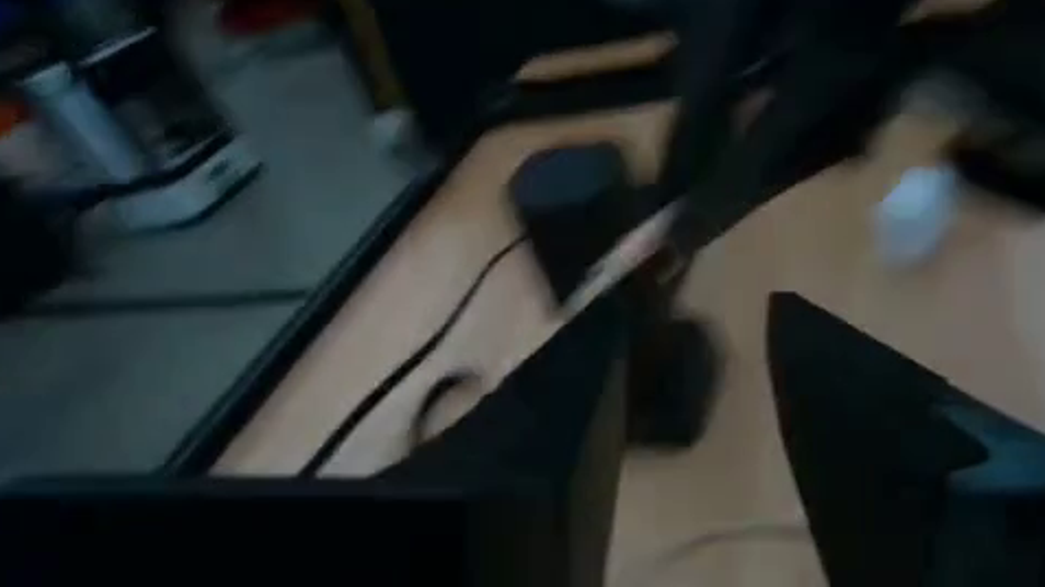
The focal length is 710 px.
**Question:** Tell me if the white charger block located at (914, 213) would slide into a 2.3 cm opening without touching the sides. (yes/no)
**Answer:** No.

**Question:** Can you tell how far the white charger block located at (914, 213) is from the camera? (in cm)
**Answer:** Approximately 42.3 cm.

